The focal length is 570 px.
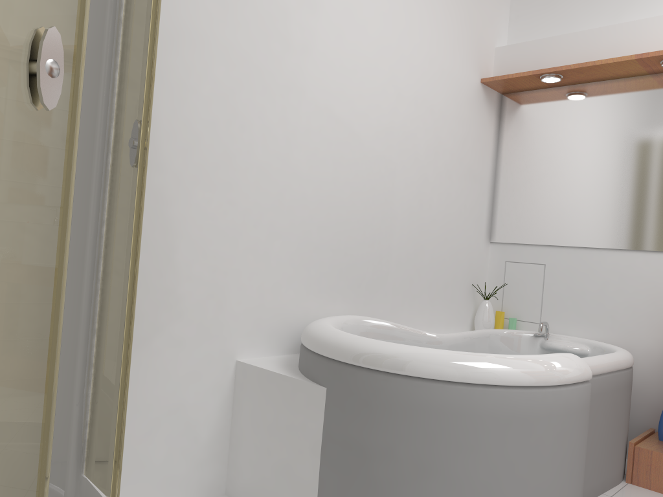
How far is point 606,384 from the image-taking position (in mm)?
2345

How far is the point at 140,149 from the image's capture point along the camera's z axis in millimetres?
1214

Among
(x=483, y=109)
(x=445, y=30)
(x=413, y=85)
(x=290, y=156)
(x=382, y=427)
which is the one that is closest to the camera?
(x=382, y=427)

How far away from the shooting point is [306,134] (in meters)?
2.27

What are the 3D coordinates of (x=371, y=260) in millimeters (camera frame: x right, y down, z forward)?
(184, 55, 2616)

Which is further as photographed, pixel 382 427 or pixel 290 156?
pixel 290 156

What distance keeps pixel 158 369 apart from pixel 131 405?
0.44 ft

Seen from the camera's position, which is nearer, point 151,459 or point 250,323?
point 151,459

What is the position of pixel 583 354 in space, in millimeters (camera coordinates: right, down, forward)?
(1260, 533, 2875)

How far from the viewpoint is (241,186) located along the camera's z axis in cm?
205

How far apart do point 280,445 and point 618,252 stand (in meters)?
2.04

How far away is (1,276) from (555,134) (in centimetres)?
305

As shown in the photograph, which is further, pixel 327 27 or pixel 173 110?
pixel 327 27

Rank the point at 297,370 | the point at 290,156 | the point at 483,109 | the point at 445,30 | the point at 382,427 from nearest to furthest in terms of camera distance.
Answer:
the point at 382,427 < the point at 297,370 < the point at 290,156 < the point at 445,30 < the point at 483,109

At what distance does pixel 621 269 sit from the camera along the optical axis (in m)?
2.93

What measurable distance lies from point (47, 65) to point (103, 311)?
31.1 inches

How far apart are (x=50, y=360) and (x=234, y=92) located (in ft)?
4.54

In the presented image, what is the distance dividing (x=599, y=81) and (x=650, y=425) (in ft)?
5.81

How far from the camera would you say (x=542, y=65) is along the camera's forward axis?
313cm

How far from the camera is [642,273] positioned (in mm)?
2862

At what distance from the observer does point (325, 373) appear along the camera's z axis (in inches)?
70.1

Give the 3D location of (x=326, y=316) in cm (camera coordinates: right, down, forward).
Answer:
(-2, 29, 242)

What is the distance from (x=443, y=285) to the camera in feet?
10.1
